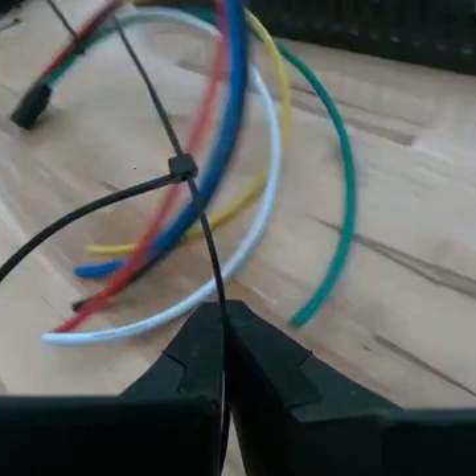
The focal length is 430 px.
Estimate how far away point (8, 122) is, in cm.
33.8
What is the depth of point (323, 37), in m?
0.309
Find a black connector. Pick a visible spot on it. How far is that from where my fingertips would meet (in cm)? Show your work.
Where the fingertips would meet: at (221, 314), depth ~ 10.9 cm
Black connector: at (33, 105), depth ~ 31.7 cm
Forward = object depth - fingertip depth = 31.7 - 10.9 = 20.8 cm
Right of the fingertips ~ -11.9 cm
Down from the fingertips ~ -11.9 cm
Distance = sqrt(forward**2 + right**2 + down**2) = sqrt(20.8**2 + (-11.9)**2 + (-11.9)**2) = 26.8 cm
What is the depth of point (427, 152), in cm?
21.9
